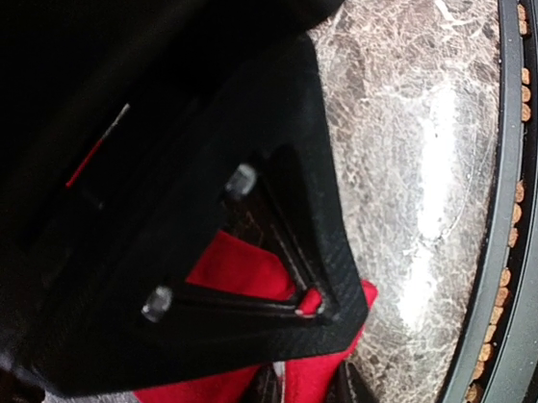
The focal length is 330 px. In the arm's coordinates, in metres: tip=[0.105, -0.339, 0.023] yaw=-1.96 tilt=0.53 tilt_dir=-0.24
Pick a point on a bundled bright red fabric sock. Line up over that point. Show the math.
Bundled bright red fabric sock: pixel (234, 266)
Spot straight below the gripper: (307, 373)
Error right in the picture ≈ -0.021 m
Error up in the picture ≈ 0.033 m
Picture right, in the arm's axes = (cos(yaw), sin(yaw)) = (cos(-1.96), sin(-1.96)) = (-0.379, -0.925)
Picture up, in the arm's axes = (-sin(yaw), cos(yaw)) = (0.925, -0.379)
Move = error right × picture right + error up × picture up = -0.021 × (-0.379, -0.925) + 0.033 × (0.925, -0.379) = (0.038, 0.007) m
New position = tip + move = (0.105, -0.339) + (0.038, 0.007) = (0.143, -0.332) m
Length of the move = √(0.038² + 0.007²) = 0.039 m
Lined up before the move (within 0.02 m)? 0.039 ≥ 0.02, so no
